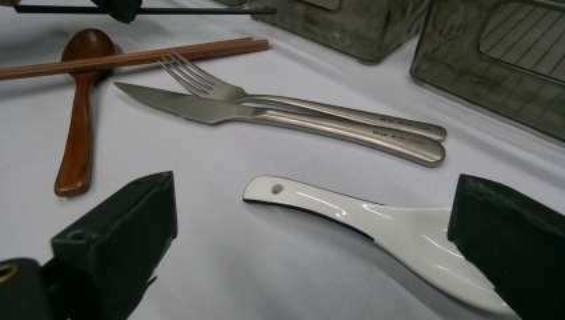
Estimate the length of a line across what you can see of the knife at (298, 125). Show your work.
True size ≈ 21.6 cm
Opposite edges: (125, 92), (444, 154)
Apparent size = √((444 - 125)² + (154 - 92)²) = 325 px
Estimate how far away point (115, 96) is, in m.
0.221
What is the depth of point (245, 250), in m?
0.133
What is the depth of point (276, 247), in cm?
13.2
